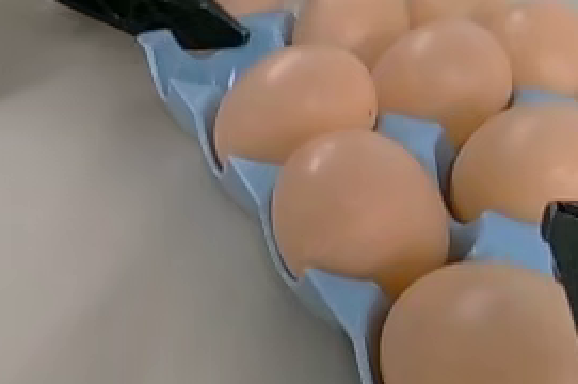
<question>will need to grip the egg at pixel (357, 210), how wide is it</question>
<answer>0.044 m.</answer>
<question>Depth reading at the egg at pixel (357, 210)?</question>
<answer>0.207 m.</answer>
